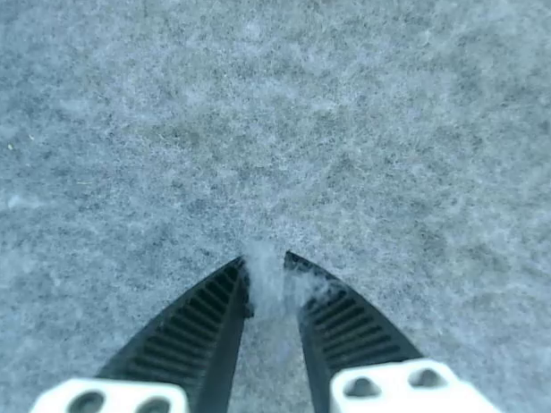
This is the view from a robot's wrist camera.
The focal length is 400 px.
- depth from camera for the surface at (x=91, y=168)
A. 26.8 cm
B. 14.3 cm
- B
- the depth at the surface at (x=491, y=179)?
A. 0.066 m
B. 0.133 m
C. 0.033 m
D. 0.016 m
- B
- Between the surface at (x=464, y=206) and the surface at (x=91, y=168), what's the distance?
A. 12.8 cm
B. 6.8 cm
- A
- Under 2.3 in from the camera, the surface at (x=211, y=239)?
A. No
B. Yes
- A
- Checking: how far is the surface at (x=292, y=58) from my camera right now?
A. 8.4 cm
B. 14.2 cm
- B
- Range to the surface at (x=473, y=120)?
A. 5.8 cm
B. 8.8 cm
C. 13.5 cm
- C
